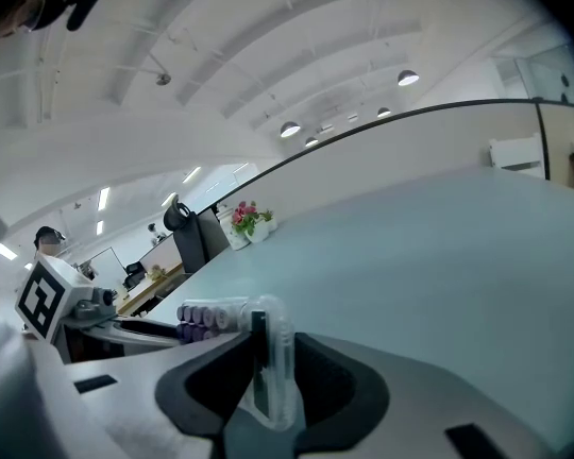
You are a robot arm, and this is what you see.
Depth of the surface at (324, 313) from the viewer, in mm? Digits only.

181

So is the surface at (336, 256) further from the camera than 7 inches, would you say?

yes

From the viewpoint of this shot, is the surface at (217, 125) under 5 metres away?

yes

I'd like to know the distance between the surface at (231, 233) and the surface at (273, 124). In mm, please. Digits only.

5299

